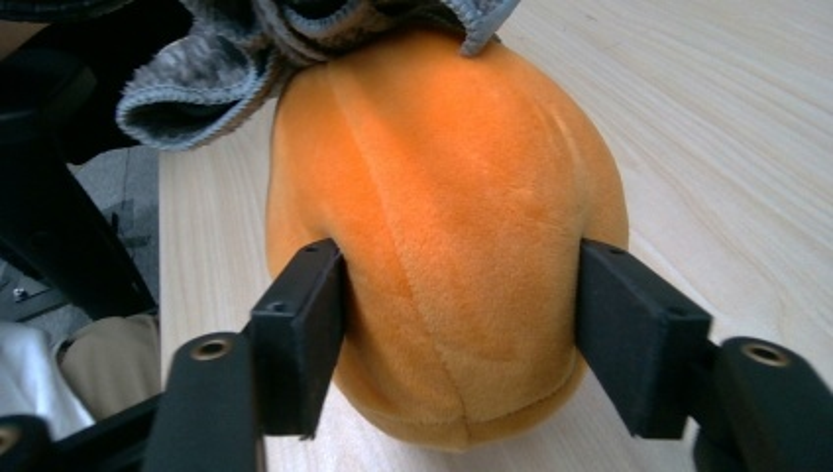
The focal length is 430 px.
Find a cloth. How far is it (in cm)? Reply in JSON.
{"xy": [213, 75], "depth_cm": 12.4}
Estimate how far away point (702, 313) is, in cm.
6.8
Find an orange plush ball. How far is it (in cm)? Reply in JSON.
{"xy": [443, 168], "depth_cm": 8.5}
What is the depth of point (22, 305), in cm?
112.3
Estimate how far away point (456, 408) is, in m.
0.085
